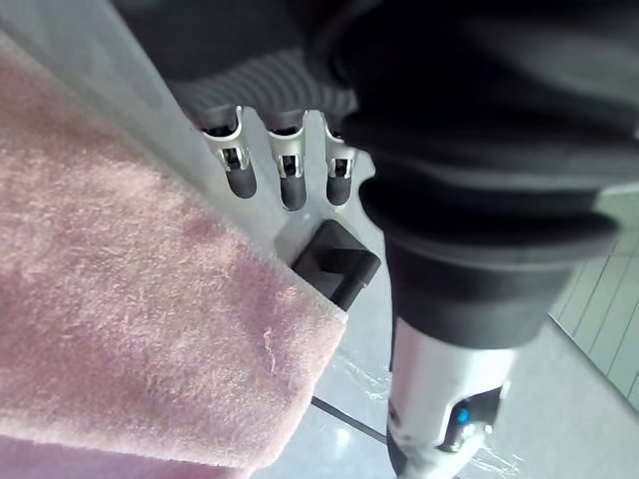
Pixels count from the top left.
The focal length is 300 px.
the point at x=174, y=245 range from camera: 5.6 in
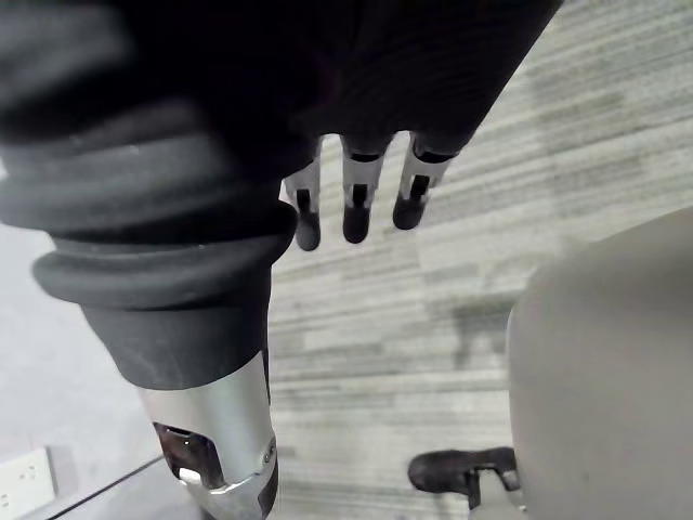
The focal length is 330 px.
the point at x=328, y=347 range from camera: 25.1 in
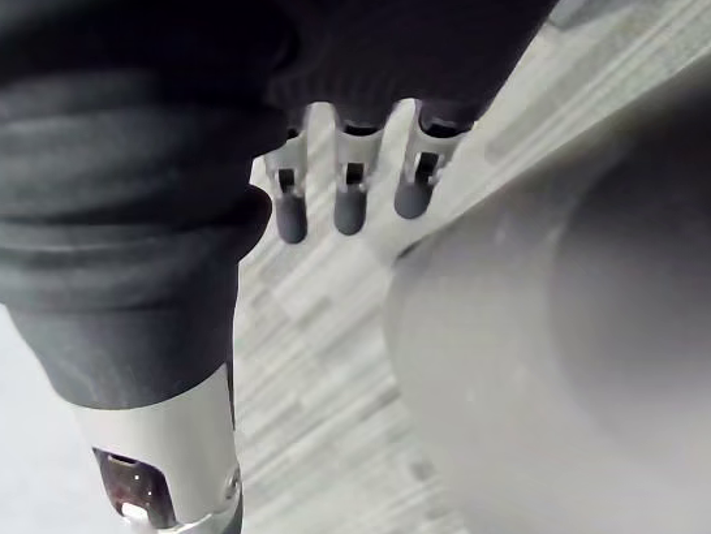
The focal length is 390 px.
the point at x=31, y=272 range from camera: 1.9 in
